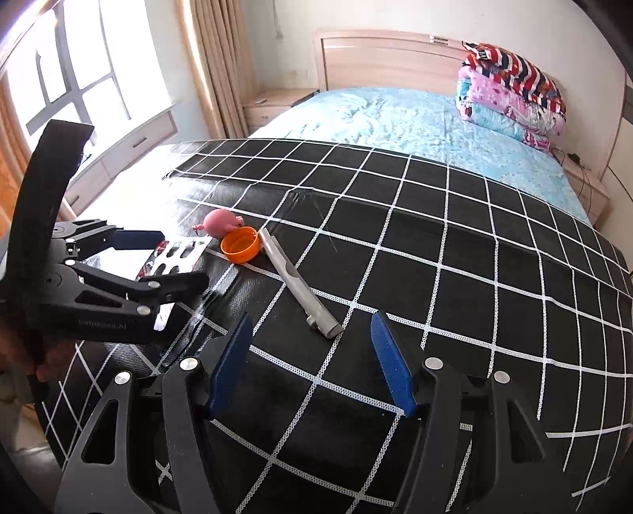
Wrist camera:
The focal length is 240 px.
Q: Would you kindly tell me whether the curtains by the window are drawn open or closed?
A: The curtains are drawn open.
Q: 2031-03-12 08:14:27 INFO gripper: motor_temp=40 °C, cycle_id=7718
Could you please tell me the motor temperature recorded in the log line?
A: The recorded motor temperature is 40 °C.
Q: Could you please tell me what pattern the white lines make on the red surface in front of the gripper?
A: A grid, but the surface is black.
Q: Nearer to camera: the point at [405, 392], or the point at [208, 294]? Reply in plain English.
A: It looks like the point at [405, 392] is nearer.
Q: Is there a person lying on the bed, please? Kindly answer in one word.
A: No
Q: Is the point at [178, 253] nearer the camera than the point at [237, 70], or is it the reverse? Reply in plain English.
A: The point at [178, 253].
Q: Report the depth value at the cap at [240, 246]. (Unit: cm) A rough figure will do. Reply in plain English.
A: I'd say 19 centimeters.
